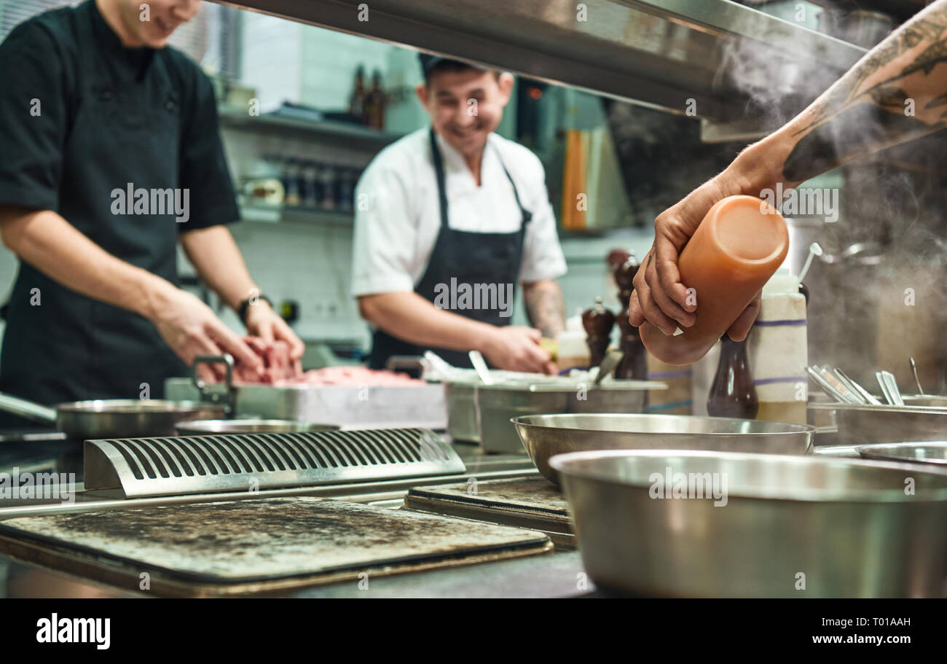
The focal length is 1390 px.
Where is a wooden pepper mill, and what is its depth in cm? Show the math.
Position in the image: (628, 329)
Opposite edges: (628, 255), (634, 379)
Span in the image = √((634 - 628)² + (379 - 255)²) = 124 px
Real span ≈ 16.6 cm
Distance from the camera = focal length × real span / span in the image = 1390 × 16.6 / 124 = 186.1 cm
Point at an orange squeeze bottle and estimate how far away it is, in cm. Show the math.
Position in the image: (722, 274)
Opposite edges: (669, 363), (765, 202)
Span in the image = √((765 - 669)² + (363 - 202)²) = 187 px
Real span ≈ 16.8 cm
Distance from the camera = focal length × real span / span in the image = 1390 × 16.8 / 187 = 124.9 cm
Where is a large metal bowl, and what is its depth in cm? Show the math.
Position in the image: (654, 436)
Opposite edges: (518, 433), (814, 436)
Span in the image = √((814 - 518)² + (436 - 433)²) = 296 px
Real span ≈ 27.6 cm
Distance from the camera = focal length × real span / span in the image = 1390 × 27.6 / 296 = 129.6 cm
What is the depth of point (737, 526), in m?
0.984
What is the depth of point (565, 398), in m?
1.667
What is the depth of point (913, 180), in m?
2.615
